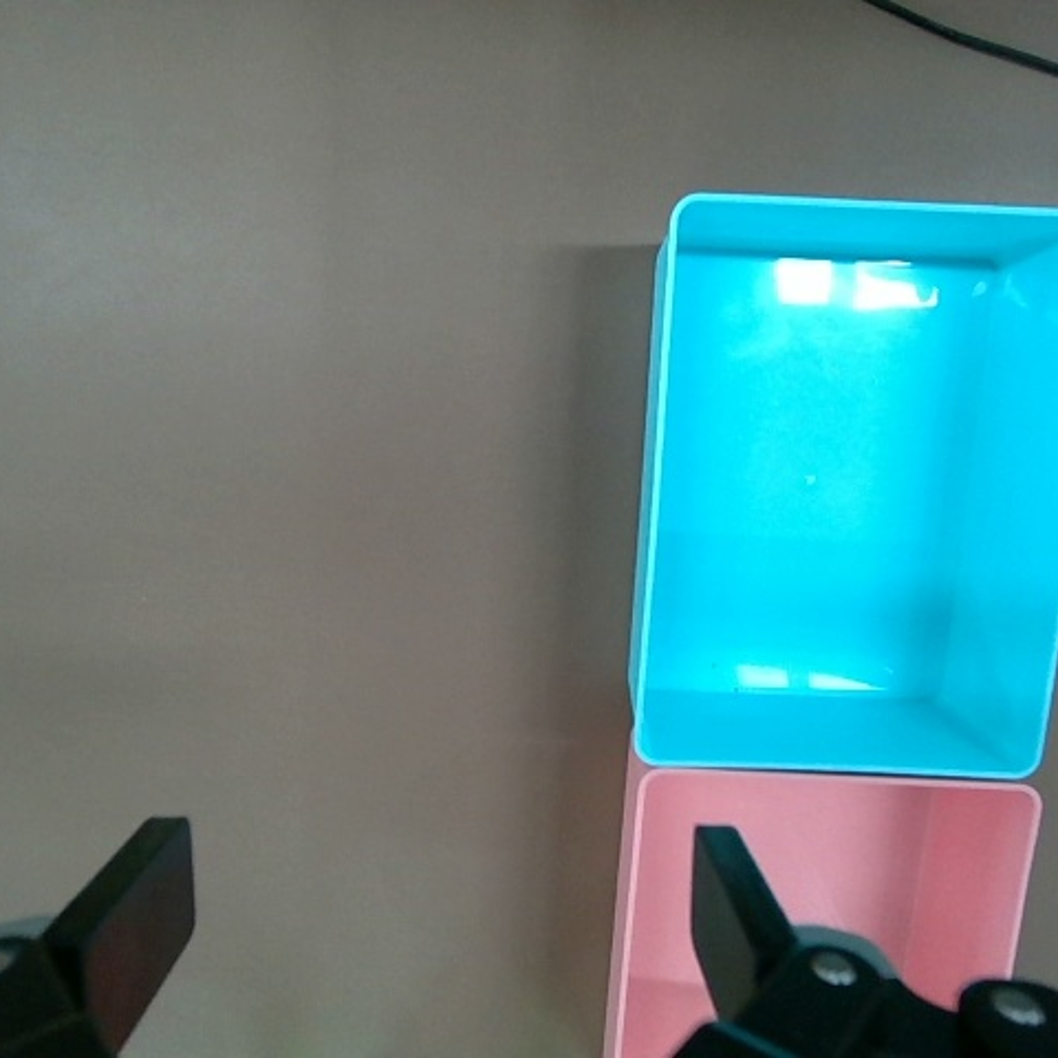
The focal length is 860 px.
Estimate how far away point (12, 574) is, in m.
0.584
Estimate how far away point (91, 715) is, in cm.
60.0
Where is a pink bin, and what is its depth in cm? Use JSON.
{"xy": [913, 865], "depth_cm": 61.2}
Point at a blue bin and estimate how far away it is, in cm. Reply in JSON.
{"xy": [876, 384], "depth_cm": 55.8}
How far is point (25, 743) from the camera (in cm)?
60.5
